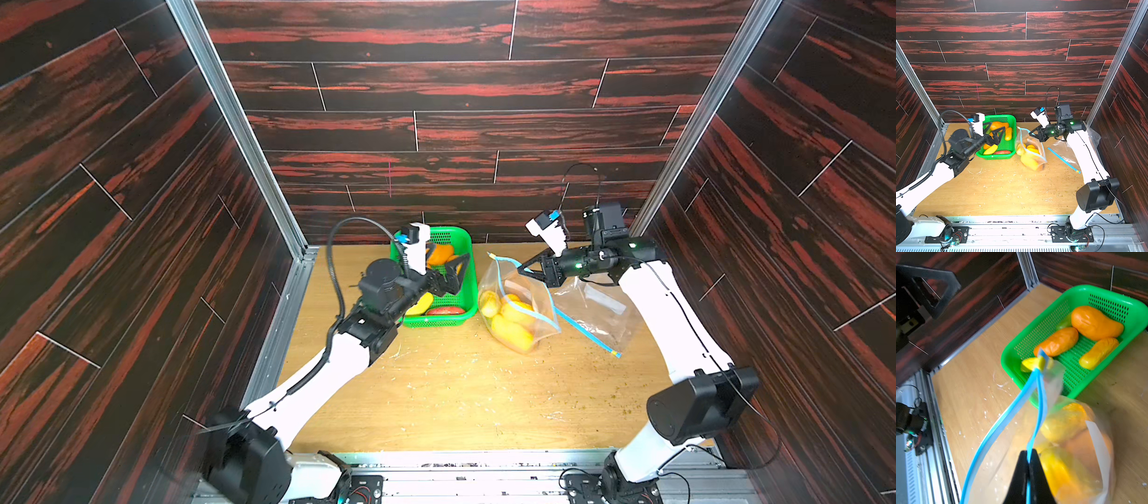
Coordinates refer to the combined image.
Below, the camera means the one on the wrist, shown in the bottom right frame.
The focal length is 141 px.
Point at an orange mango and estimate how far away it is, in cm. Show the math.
Location: (1095, 322)
Opposite edges: (1072, 311), (1116, 337)
Size in pixels = sqrt((1116 - 1072)**2 + (337 - 311)**2) = 51 px
True size ~ 14.6 cm
Depth = focal length * true size / size in pixels = 141 * 14.6 / 51 = 40.4 cm
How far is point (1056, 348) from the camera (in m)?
0.439
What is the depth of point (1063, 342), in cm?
43.4
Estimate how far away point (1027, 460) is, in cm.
9.4
